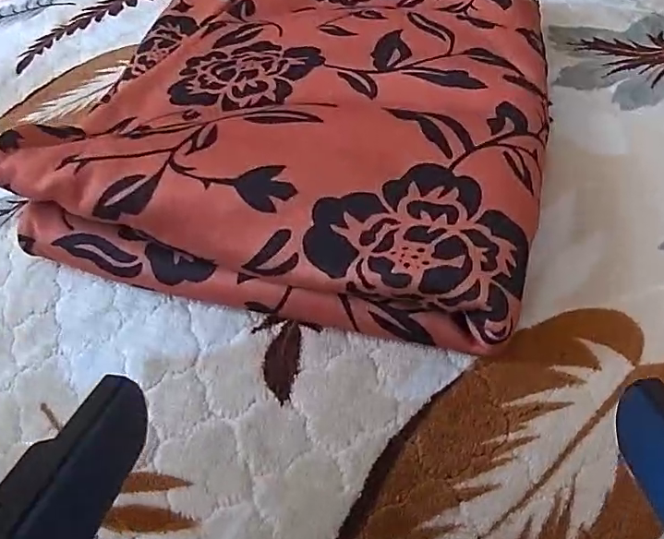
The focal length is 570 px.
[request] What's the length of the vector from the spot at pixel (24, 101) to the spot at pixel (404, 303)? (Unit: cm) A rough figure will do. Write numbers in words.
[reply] thirty-four centimetres
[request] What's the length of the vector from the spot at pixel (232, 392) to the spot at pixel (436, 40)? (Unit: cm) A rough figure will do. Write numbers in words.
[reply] twenty-one centimetres
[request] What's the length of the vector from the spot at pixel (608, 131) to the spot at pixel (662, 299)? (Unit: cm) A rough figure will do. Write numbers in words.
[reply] twelve centimetres
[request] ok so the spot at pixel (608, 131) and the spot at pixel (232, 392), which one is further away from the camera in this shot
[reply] the spot at pixel (608, 131)
